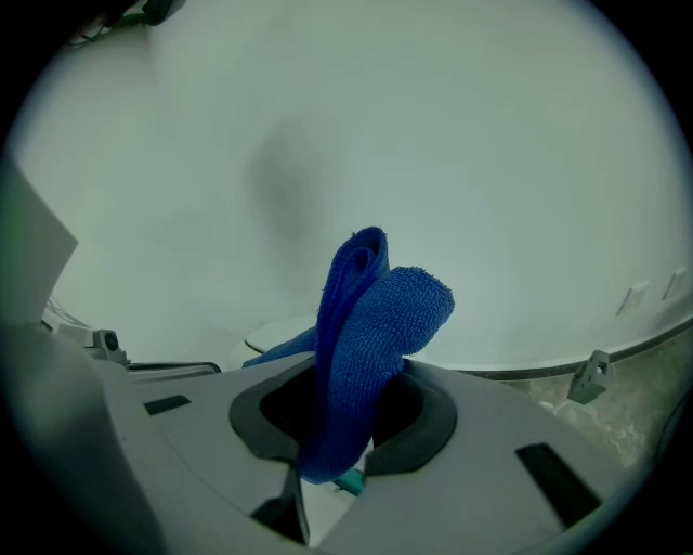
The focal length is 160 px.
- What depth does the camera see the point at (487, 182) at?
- 19.8 cm
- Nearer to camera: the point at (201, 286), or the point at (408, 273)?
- the point at (408, 273)
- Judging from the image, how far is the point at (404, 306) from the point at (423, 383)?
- 3.7 cm
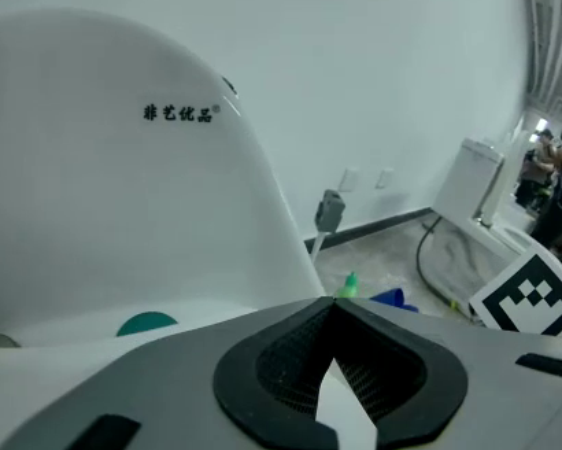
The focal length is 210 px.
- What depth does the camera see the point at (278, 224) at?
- 15.9 cm
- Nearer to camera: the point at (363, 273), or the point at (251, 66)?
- the point at (251, 66)
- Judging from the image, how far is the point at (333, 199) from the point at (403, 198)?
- 81.5 cm
